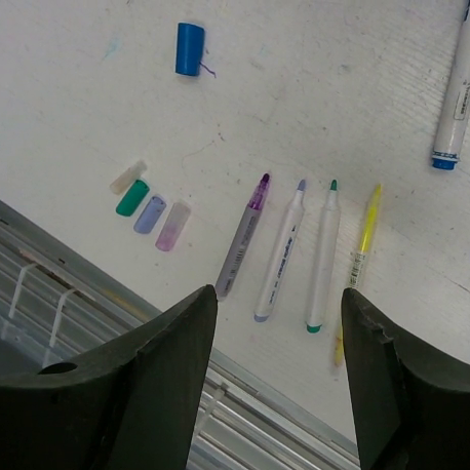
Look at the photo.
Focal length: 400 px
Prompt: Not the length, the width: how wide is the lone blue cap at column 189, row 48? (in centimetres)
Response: 1.6 cm

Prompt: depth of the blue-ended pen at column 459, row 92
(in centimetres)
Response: 23.3 cm

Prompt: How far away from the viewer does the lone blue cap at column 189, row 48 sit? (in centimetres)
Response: 26.2 cm

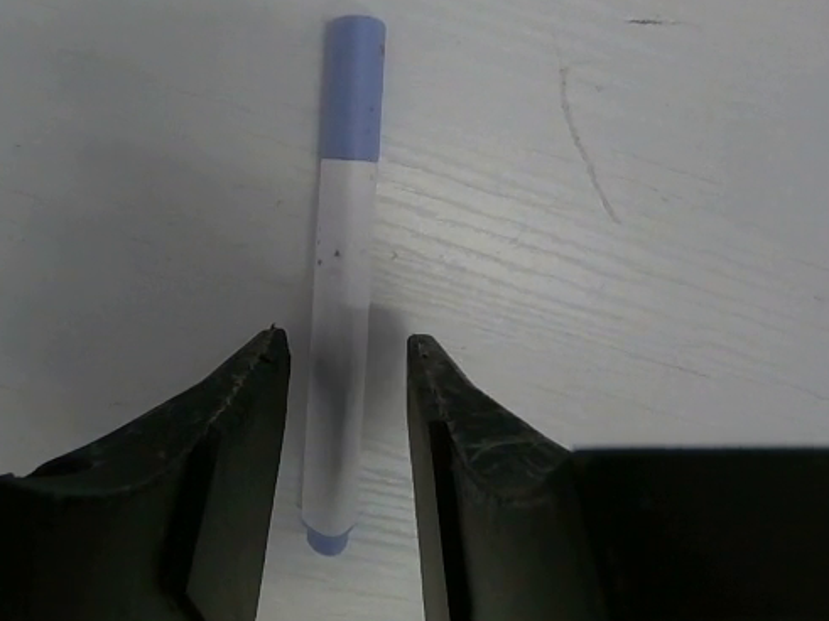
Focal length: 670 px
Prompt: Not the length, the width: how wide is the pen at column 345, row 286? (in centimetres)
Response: 1.3 cm

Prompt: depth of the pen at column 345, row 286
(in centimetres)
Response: 15.0 cm

